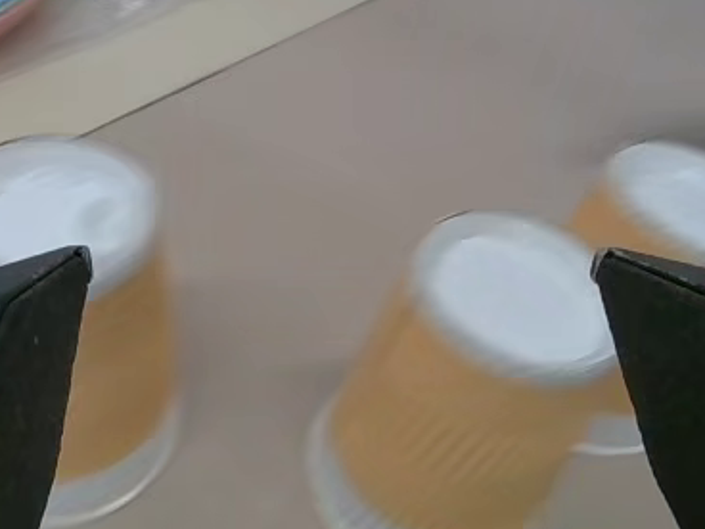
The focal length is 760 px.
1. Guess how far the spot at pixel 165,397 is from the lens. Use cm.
22.3 cm
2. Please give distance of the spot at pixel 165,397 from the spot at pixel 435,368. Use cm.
8.4 cm
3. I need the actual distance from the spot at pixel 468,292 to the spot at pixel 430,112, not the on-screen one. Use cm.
23.0 cm
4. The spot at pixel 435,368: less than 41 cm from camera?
yes
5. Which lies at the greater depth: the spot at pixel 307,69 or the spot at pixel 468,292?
the spot at pixel 307,69
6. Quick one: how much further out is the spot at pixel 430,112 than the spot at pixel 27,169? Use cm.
22.5 cm
